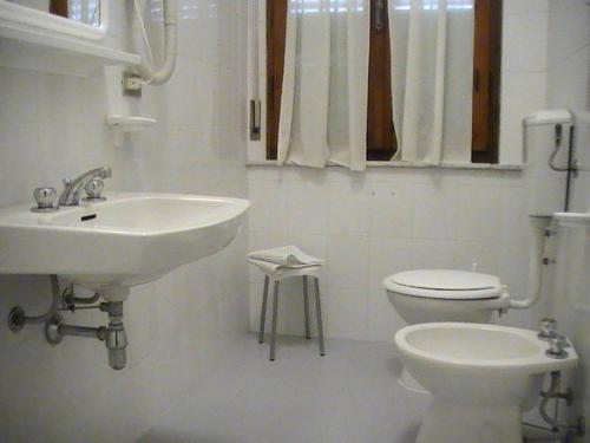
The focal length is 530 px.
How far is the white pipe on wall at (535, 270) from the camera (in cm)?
206.4
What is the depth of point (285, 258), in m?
2.400
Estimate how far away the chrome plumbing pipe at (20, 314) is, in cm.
122.5
